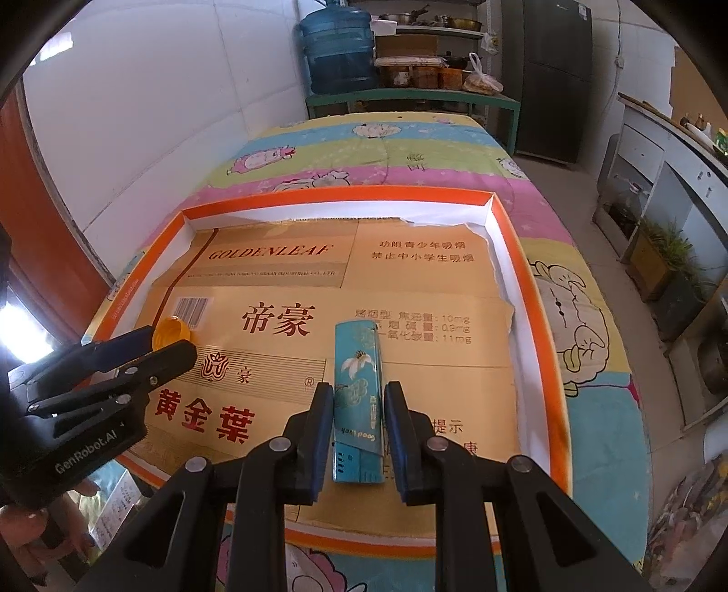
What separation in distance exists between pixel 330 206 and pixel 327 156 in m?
0.18

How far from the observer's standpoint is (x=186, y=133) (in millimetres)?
320

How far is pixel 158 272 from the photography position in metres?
0.21

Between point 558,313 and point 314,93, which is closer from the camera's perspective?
point 558,313

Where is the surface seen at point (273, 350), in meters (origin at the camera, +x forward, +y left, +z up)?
(0.155, 0.050, -0.018)

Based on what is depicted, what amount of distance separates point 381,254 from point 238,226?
14.8cm

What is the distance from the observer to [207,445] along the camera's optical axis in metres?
0.13

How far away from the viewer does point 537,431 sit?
10.7 centimetres

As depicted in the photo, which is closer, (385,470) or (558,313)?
(385,470)

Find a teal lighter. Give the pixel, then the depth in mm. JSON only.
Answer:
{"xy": [358, 396], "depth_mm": 124}

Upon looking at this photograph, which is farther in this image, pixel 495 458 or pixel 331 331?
pixel 331 331

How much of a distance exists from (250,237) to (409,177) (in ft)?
0.59

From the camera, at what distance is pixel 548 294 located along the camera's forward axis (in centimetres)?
16.7

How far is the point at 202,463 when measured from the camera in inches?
2.45

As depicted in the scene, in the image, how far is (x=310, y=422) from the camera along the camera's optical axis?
0.09 meters

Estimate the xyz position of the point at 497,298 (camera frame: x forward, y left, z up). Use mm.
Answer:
(163, -87, 13)

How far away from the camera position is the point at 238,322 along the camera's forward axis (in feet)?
0.55

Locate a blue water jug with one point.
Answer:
(339, 50)

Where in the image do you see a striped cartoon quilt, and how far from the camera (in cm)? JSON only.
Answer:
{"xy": [387, 150], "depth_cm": 33.8}

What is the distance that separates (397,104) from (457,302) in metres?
1.76
